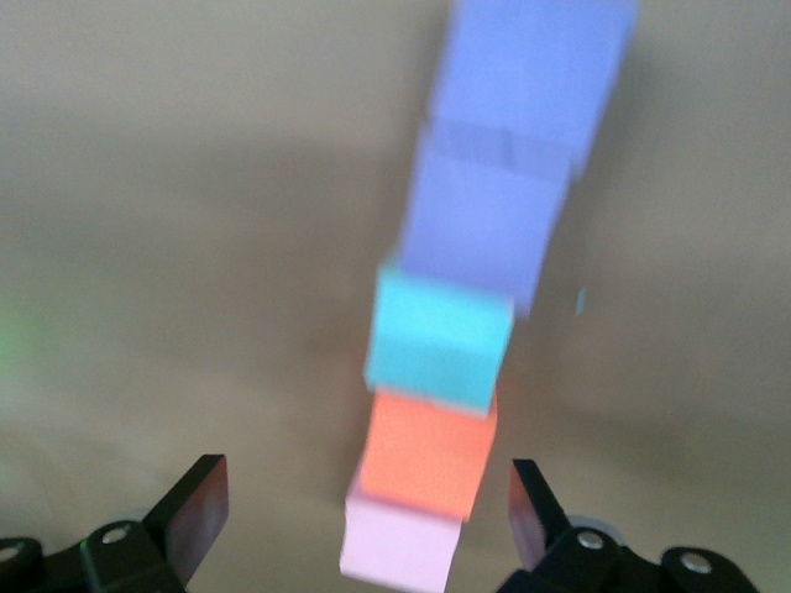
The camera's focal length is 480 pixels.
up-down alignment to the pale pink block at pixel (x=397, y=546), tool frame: down: 8 cm
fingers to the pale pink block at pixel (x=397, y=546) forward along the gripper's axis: 10 cm
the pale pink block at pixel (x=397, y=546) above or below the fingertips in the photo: below
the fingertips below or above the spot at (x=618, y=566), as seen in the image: above
